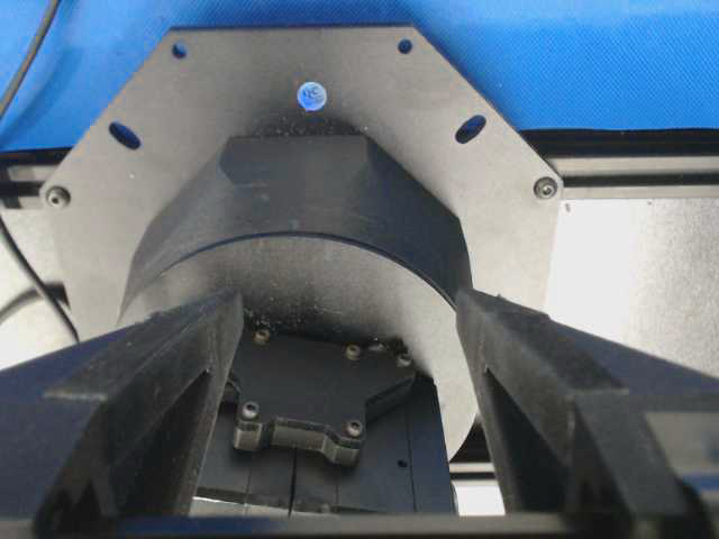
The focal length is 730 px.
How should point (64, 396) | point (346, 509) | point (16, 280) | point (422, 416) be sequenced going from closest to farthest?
point (64, 396) < point (346, 509) < point (422, 416) < point (16, 280)

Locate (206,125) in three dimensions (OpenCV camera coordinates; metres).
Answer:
(-0.052, -0.054, 0.255)

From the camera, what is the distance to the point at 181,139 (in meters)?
0.26

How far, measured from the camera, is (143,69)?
0.24 meters

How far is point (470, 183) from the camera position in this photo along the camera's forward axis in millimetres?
271

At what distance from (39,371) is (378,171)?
16.2cm

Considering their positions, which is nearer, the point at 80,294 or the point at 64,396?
the point at 64,396

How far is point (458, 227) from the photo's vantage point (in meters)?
0.27

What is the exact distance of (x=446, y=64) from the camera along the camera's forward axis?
0.24 metres

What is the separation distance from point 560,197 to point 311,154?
95mm

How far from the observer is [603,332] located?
12.84 inches

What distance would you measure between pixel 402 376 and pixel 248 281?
0.05 meters

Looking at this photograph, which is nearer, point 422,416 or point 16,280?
point 422,416

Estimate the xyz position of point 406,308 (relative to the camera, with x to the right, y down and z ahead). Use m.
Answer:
(0.015, 0.008, 0.214)

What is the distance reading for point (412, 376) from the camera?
0.690 feet

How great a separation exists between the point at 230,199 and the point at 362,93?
63 mm

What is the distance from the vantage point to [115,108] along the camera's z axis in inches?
9.86

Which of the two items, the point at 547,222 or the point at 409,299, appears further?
the point at 547,222

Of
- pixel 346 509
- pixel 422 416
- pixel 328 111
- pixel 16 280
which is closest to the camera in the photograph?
pixel 346 509

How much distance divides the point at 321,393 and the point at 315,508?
0.03m

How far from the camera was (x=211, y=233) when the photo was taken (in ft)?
0.68

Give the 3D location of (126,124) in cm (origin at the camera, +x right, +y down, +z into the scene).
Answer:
(-7.9, -5.4, 25.3)

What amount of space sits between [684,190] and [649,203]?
1.4cm
